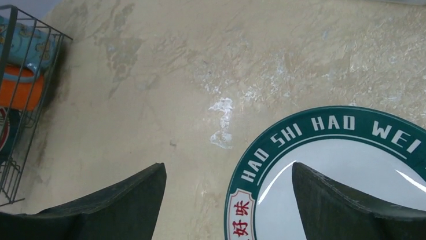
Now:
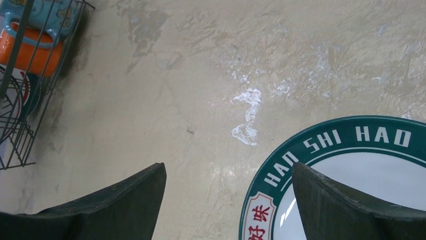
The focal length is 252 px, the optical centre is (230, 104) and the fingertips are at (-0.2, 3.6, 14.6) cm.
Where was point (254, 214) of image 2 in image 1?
[235, 210]
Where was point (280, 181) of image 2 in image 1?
[255, 176]
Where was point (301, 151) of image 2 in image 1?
[270, 146]
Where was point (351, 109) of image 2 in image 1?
[308, 105]
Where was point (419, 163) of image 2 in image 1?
[364, 142]
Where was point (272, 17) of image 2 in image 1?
[235, 33]
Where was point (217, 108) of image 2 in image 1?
[195, 119]
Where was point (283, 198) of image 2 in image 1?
[260, 191]
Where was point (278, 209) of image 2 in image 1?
[256, 202]
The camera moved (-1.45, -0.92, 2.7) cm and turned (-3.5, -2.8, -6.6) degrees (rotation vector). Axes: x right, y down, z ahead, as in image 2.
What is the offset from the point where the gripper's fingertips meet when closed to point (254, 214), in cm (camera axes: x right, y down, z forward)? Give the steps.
Same point in image 1: (235, 210)
Lens distortion: small
Without the rotation = (235, 210) rotated by (3.5, 2.8, 6.6) degrees = (236, 193)
Disparity in y = 193 − 214 = -21 px
Pixels from centre = 193 − 104 = 89 px
Depth = (focal length × move down − pixels from centre × move ahead) ÷ disparity = (252 × (-0.92) − 89 × 2.7) ÷ (-21) = (-231.84 − 240.3) ÷ (-21) = -472.14 ÷ (-21) = 22.5 cm
Right of the camera = (x − centre x) × depth ÷ focal length = (254 − 230) × 22.5 ÷ 252 = 2.1 cm
Down from the camera = (y − centre y) × depth ÷ focal length = (214 − 104) × 22.5 ÷ 252 = 9.8 cm
From the fingertips = (right, down, depth) − fingertips = (2.1, 9.8, 22.5) − (-0.2, 3.6, 14.6) = (2.3, 6.2, 7.9) cm
Between the fingers? no
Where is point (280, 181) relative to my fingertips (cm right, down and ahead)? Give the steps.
Same point in image 1: (255, 176)
Lens distortion: small
Without the rotation = (255, 176) rotated by (3.5, 2.8, 6.6) degrees = (259, 163)
Disparity in x = 259 − 280 = -21 px
Pixels from centre = 259 − 230 = 29 px
Depth = (focal length × move right − pixels from centre × move ahead) ÷ disparity = (252 × (-1.45) − 29 × 2.7) ÷ (-21) = (-365.4 − 78.3) ÷ (-21) = -443.7 ÷ (-21) = 21.1 cm
Right of the camera = (x − centre x) × depth ÷ focal length = (280 − 230) × 21.1 ÷ 252 = 4.2 cm
Down from the camera = (y − centre y) × depth ÷ focal length = (181 − 104) × 21.1 ÷ 252 = 6.4 cm
From the fingertips = (right, down, depth) − fingertips = (4.2, 6.4, 21.1) − (-0.2, 3.6, 14.6) = (4.4, 2.8, 6.5) cm
Between the fingers? no
